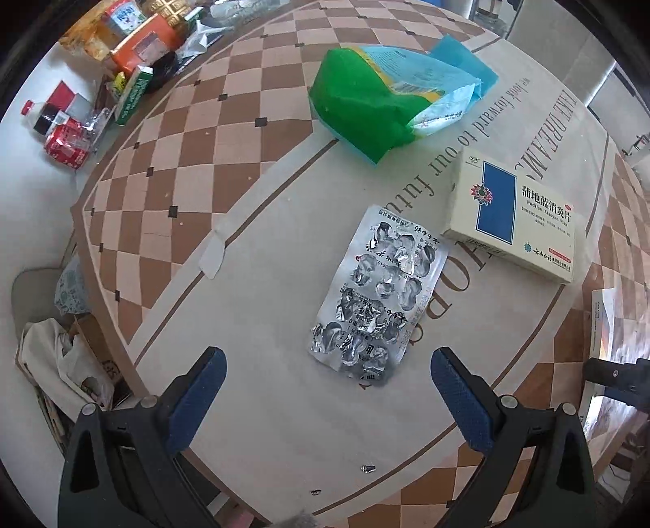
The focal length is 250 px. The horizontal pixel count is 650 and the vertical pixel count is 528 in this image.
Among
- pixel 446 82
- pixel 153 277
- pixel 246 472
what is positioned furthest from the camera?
pixel 153 277

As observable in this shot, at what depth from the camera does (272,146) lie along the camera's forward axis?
0.193 meters

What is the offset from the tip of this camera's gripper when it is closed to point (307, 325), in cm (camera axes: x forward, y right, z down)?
(4.2, -1.4, 0.0)

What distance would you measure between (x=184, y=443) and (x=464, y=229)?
188 mm

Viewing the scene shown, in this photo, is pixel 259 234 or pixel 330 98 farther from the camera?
pixel 259 234

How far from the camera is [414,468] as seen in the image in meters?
0.148

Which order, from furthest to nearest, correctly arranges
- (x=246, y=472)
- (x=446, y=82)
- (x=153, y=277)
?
(x=153, y=277) > (x=246, y=472) > (x=446, y=82)

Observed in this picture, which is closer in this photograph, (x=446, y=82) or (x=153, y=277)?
(x=446, y=82)

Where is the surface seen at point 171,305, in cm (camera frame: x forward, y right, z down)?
(19.0, -14.0, 2.5)

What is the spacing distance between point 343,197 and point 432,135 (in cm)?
9.9

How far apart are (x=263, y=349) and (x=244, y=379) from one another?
1.22 inches

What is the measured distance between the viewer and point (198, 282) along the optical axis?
0.617ft

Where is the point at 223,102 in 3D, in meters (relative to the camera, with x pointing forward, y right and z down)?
(0.210, -0.117, -0.195)

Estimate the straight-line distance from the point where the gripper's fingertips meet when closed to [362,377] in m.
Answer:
0.054

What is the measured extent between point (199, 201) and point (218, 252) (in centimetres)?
5.7

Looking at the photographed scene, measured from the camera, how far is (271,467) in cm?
16.3

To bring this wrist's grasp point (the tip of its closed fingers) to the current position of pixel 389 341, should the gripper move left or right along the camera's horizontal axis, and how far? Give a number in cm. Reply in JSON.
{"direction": "right", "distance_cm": 4.2}

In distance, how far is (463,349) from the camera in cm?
15.5

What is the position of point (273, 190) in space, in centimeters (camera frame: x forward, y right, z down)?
(18.7, -4.3, -6.9)

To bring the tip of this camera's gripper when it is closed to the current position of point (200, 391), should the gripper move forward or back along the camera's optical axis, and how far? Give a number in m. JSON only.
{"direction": "back", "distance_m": 0.053}

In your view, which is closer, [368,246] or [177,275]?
[368,246]

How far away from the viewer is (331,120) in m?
0.154

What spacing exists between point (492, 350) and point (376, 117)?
0.184m

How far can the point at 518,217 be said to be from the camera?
0.465ft

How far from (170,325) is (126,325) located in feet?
0.236

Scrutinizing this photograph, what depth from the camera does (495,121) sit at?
0.166 meters

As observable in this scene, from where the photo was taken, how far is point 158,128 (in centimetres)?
22.3
